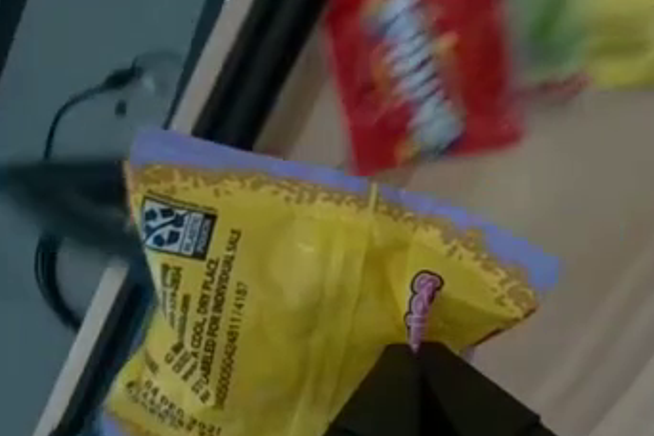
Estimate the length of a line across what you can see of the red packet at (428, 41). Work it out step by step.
Actual size ~ 6.5 cm
Edge pixels: (333, 60), (502, 28)
Apparent size = sqrt((502 - 333)**2 + (60 - 28)**2) = 172 px
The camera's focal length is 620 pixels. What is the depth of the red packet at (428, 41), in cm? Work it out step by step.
Depth = focal length * actual size / apparent size = 620 * 6.5 / 172 = 23.4 cm
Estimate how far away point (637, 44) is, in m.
0.21
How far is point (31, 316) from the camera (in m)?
1.43
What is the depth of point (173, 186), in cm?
10.5
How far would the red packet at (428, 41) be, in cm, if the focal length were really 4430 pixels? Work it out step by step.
Depth = focal length * actual size / apparent size = 4430 * 6.5 / 172 = 167.4 cm
